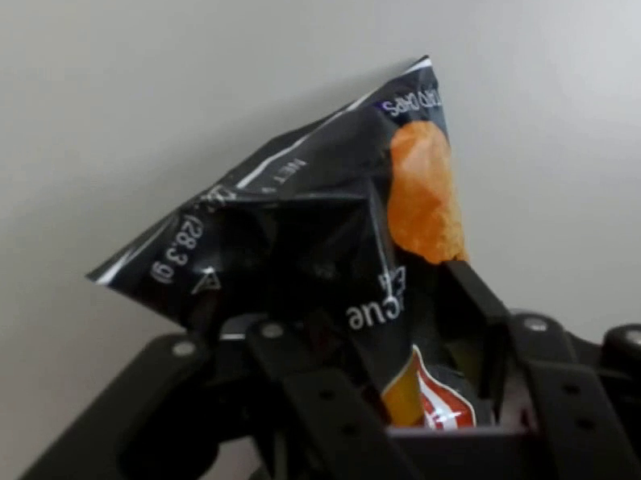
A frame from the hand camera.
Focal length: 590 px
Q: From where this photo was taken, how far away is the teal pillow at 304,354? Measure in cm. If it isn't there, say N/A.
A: N/A
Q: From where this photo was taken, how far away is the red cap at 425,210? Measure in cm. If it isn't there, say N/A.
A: N/A
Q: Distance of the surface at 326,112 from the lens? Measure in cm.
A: 19.5 centimetres
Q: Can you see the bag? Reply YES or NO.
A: YES
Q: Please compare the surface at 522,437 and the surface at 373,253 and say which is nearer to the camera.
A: the surface at 522,437
